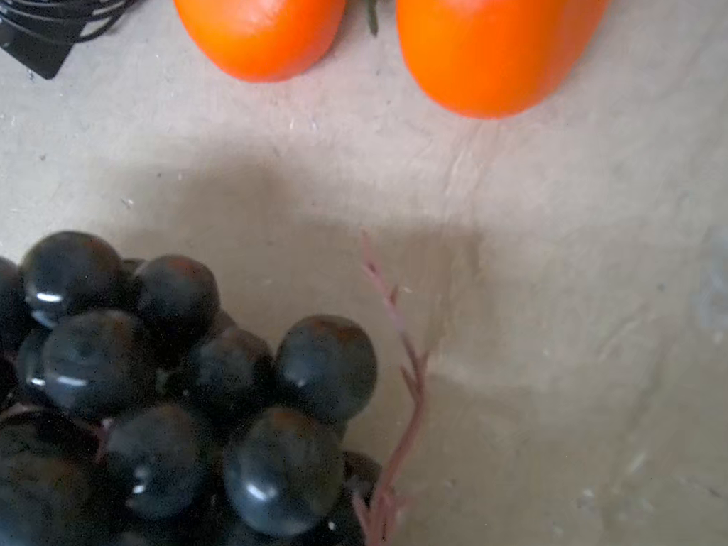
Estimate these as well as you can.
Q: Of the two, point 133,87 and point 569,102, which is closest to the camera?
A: point 569,102
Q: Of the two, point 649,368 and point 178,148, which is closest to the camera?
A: point 649,368
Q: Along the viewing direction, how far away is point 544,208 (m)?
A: 0.109
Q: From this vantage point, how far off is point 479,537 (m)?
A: 0.097
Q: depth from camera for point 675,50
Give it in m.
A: 0.110
